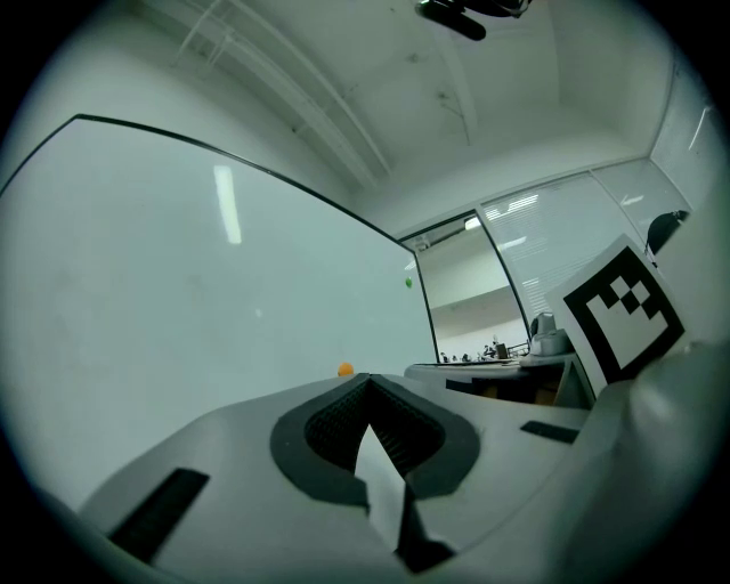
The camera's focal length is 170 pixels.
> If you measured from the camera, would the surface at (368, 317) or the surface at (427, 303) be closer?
The surface at (368, 317)
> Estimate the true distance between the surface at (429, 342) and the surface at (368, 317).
Around 26 cm
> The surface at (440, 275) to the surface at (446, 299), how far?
Around 49 cm
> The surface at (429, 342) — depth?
Around 51 cm
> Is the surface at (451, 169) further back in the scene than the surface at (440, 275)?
No
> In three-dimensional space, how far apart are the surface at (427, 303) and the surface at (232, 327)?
Around 56 cm
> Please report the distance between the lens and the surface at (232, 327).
Around 19 cm
